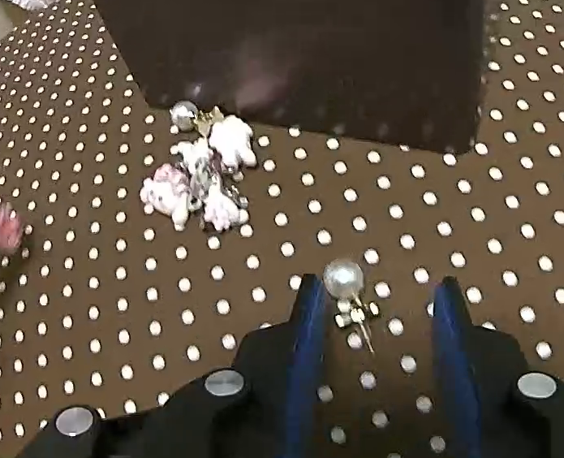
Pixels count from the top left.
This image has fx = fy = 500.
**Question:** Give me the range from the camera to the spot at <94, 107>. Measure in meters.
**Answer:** 0.224

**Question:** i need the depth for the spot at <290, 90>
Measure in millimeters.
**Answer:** 166

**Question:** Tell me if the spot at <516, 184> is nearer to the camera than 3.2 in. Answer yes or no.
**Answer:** No

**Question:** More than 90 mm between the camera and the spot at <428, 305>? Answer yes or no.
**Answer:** Yes

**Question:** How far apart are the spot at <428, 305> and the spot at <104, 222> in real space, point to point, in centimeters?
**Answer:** 12.1

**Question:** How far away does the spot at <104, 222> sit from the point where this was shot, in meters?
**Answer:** 0.183

